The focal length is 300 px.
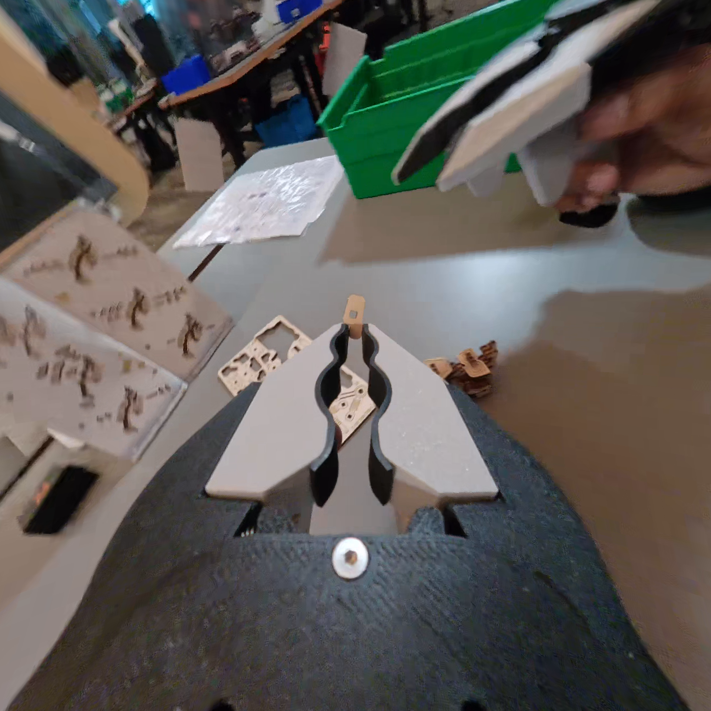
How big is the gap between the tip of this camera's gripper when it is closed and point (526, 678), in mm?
129

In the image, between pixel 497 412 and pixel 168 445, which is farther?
pixel 168 445

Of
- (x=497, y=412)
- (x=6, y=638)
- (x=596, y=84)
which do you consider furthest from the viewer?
(x=6, y=638)

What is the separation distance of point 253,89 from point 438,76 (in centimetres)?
217.4

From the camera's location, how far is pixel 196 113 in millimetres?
2075

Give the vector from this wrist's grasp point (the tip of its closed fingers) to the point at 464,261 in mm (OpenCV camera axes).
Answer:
(107, -77, 139)

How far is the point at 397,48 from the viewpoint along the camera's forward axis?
421mm

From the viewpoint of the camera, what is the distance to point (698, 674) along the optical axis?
0.402ft

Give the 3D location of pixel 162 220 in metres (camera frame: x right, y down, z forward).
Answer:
(-1.800, -1.257, 2.786)

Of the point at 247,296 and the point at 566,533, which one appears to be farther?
the point at 247,296

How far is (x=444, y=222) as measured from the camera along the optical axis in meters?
0.334

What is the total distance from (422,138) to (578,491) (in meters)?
0.212

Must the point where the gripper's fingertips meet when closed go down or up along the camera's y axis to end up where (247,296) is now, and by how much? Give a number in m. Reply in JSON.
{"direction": "up", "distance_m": 0.061}

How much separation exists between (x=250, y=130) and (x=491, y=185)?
12.039ft

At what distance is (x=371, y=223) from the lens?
0.380 m

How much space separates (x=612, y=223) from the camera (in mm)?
259

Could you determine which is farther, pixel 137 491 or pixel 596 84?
pixel 137 491

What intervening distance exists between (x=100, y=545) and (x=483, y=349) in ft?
1.130

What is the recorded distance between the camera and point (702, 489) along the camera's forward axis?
15.2 centimetres

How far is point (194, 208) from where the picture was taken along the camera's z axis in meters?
2.690

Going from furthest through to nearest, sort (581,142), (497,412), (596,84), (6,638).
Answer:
(6,638) → (497,412) → (581,142) → (596,84)

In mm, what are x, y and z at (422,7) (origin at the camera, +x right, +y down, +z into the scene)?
(196, -1017, 873)

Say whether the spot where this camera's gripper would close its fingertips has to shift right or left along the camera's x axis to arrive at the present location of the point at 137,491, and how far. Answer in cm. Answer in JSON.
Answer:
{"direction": "left", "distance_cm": 19.6}

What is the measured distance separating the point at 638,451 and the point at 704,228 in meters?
0.196

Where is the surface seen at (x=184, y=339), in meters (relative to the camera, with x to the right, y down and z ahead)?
(-0.183, -0.018, 0.319)

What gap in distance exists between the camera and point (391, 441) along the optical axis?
0.250 ft

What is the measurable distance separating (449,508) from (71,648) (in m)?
0.065
